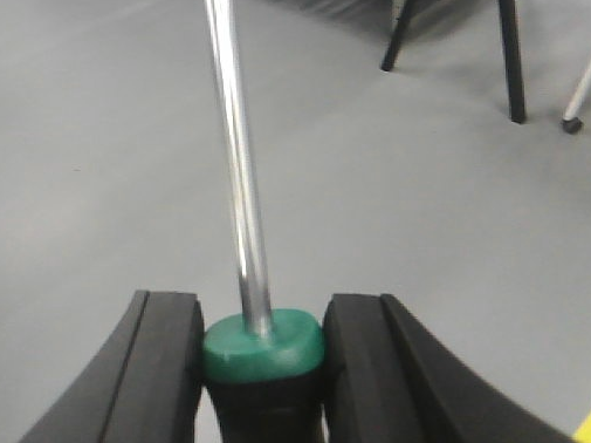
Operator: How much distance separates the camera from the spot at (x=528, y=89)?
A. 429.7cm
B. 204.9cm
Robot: B. 204.9cm
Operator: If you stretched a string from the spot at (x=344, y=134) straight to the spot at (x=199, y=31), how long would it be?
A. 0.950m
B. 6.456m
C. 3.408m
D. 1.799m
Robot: A. 0.950m
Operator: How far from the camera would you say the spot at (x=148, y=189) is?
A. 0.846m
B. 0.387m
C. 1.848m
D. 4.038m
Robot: C. 1.848m
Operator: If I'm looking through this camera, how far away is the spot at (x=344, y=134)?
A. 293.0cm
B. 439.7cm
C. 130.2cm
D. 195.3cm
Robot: D. 195.3cm
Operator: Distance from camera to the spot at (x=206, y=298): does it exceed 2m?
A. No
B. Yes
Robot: A. No
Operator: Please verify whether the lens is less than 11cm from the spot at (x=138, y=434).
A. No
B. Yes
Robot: B. Yes
